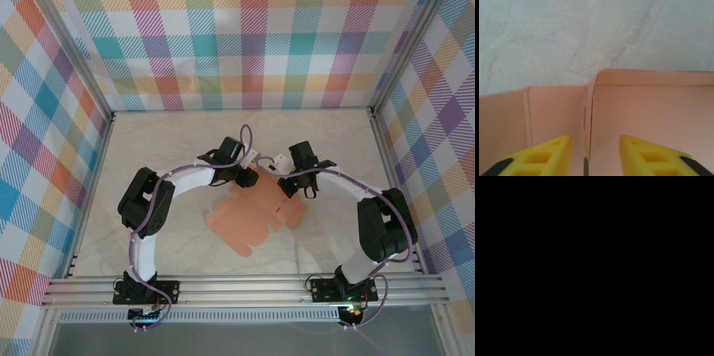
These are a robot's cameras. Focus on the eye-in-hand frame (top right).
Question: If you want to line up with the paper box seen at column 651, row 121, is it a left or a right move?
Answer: Right

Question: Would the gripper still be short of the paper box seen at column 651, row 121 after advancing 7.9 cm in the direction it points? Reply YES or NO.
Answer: NO

